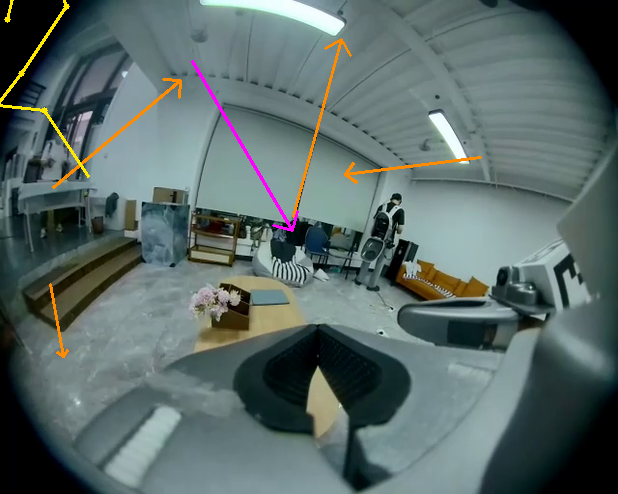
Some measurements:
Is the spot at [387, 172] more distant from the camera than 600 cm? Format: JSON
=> {"answer": false}
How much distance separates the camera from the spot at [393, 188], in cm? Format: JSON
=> {"answer_cm": 288}
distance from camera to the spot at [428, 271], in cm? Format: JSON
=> {"answer_cm": 245}
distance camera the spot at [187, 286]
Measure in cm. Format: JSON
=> {"answer_cm": 123}
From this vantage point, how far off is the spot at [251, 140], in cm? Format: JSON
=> {"answer_cm": 187}
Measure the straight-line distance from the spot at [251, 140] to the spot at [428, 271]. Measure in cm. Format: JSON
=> {"answer_cm": 394}
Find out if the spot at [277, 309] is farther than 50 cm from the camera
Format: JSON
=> {"answer": true}
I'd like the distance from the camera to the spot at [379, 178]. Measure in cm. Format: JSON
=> {"answer_cm": 287}
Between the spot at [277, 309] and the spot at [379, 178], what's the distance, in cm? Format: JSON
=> {"answer_cm": 331}
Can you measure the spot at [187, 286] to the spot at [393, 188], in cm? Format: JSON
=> {"answer_cm": 394}
